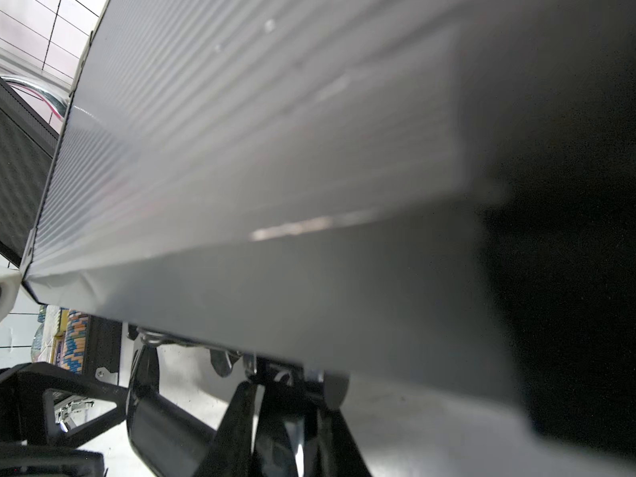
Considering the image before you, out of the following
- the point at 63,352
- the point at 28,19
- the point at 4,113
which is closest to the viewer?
the point at 63,352

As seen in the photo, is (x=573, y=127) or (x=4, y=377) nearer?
(x=573, y=127)

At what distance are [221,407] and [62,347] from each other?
22.7 cm

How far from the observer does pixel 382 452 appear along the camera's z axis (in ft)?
0.353

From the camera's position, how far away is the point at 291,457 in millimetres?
66

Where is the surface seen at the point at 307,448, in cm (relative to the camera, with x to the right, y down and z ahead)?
(-0.3, 4.8, 6.5)

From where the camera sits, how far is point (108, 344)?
26.6 cm

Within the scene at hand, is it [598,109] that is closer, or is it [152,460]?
[598,109]

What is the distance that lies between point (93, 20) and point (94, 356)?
0.569m

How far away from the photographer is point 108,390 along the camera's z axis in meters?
0.180

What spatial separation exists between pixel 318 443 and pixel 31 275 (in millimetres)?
196

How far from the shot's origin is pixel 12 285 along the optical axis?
0.143 metres

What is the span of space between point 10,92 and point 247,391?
0.497 meters

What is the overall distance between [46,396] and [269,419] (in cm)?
19.9

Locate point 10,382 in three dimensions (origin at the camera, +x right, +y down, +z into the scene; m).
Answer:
(-0.197, 0.086, 0.148)

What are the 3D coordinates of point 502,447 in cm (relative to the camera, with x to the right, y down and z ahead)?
(5.6, 6.0, 8.9)

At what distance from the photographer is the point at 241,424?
0.064 meters

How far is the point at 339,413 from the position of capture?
71 mm

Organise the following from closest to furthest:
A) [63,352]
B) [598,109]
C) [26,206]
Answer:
[598,109] < [63,352] < [26,206]

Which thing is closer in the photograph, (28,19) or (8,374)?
(8,374)

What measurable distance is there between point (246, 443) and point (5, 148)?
21.39 inches

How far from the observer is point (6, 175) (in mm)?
361

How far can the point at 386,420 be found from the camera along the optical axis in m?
0.109
